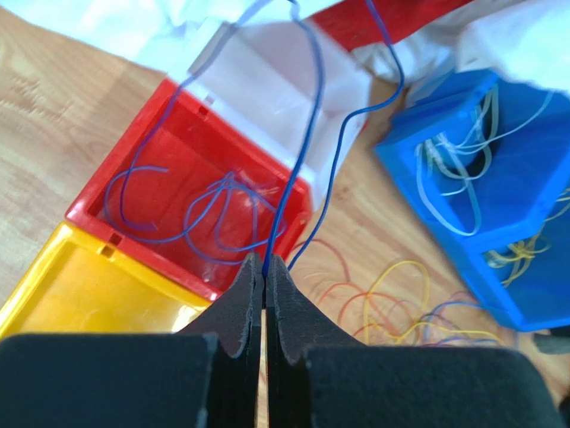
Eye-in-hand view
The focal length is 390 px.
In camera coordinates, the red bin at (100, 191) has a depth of 24.8 centimeters.
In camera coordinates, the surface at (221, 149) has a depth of 32.1 centimeters.
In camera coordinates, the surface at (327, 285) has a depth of 42.4 centimeters.
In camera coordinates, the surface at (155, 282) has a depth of 26.6 centimeters.
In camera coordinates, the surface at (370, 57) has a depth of 42.4 centimeters.
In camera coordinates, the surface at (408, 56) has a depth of 41.7 centimeters.
